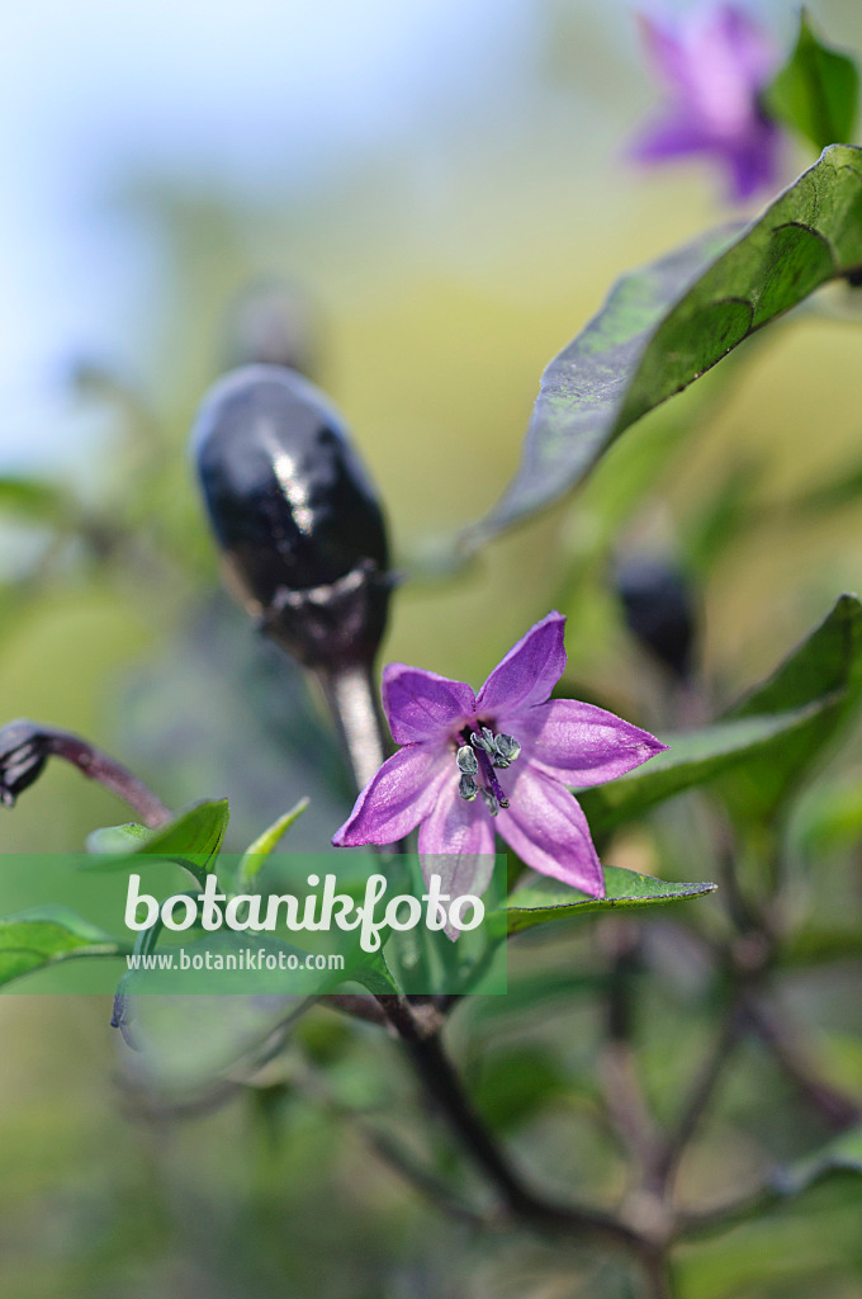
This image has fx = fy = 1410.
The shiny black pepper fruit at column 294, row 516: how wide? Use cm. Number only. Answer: 1.1
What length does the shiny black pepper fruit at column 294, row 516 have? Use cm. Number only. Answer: 2.2
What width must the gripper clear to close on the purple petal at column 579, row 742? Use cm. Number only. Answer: 0.5
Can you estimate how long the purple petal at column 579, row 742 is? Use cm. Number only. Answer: 1.0
